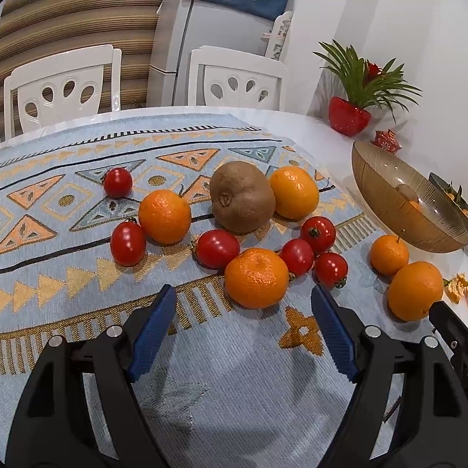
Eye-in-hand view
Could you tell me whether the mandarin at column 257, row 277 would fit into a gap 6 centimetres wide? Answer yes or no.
Yes.
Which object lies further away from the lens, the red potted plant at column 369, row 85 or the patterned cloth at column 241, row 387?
I'd go with the red potted plant.
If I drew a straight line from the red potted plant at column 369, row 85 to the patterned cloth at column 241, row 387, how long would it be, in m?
Somewhere around 0.783 metres.
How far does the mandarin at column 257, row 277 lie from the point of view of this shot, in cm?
About 13.4 centimetres from the camera.
